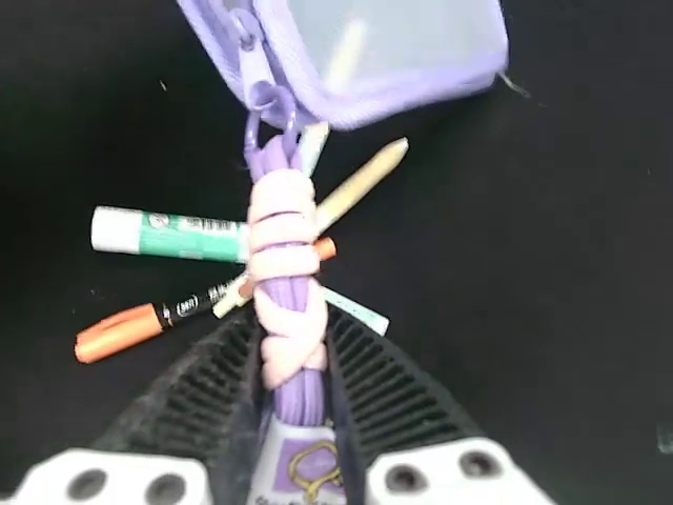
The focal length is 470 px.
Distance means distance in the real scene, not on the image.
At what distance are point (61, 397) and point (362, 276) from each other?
164 mm

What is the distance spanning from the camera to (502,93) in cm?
28.4

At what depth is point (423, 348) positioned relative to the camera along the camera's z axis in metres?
0.281

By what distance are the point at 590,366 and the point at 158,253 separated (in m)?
0.275

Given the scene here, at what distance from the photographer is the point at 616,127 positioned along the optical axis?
305 mm

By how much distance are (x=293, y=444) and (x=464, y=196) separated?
0.210 m

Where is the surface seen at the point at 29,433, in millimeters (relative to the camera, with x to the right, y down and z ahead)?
(-154, 89, 231)

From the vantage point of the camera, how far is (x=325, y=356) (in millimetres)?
112

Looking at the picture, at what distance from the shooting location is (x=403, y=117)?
27.3 centimetres

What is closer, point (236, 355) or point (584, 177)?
point (236, 355)

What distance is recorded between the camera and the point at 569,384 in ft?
1.012

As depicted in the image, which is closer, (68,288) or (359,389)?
(359,389)

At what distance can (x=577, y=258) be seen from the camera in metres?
0.304

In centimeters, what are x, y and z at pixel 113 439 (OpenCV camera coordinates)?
(-3.9, 3.2, 8.1)

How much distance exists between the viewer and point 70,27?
0.228 meters

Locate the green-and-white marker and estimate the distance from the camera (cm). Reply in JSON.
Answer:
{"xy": [168, 234], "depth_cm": 23.0}

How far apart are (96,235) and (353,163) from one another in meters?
0.136
